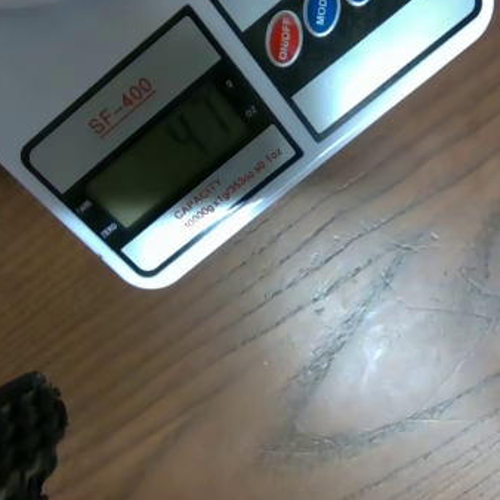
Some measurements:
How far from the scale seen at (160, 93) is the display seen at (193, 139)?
0.6 in
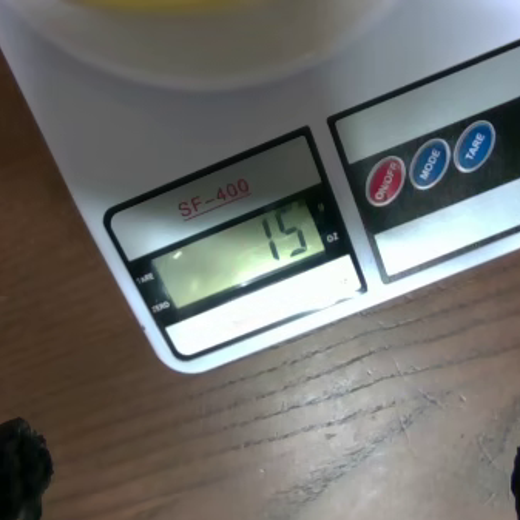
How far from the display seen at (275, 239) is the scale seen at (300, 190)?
0.7 in
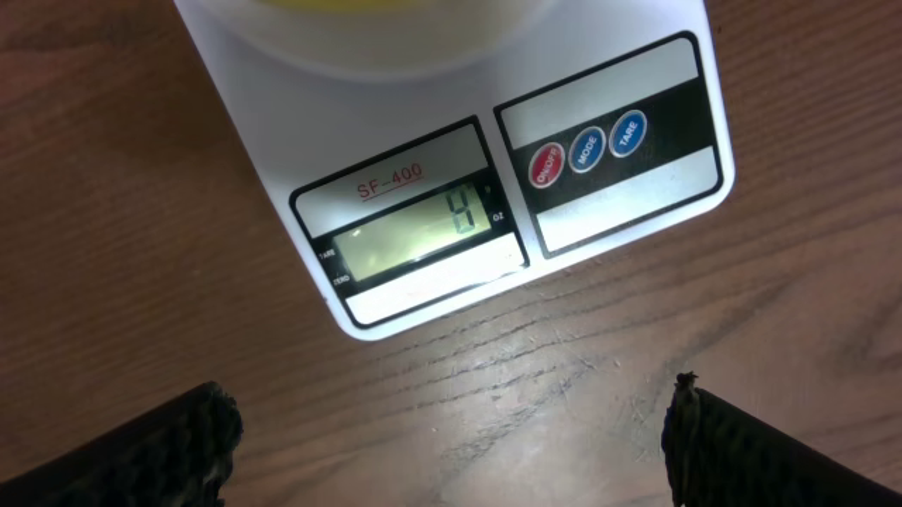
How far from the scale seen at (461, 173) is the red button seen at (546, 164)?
1.1 in
